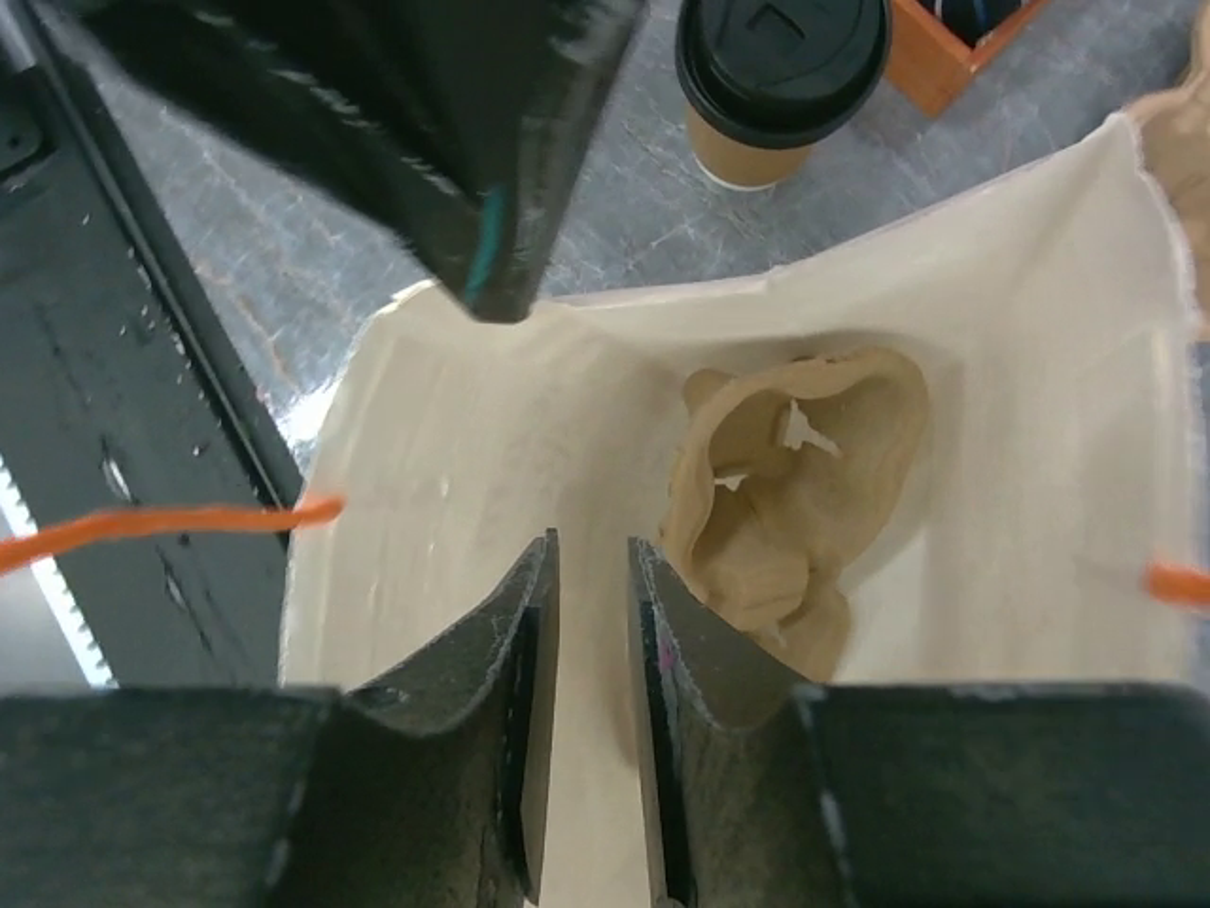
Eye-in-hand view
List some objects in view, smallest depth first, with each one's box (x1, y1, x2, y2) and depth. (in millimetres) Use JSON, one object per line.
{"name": "paper coffee cup", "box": [675, 0, 890, 189], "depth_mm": 289}
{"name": "orange box", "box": [887, 0, 1049, 117], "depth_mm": 363}

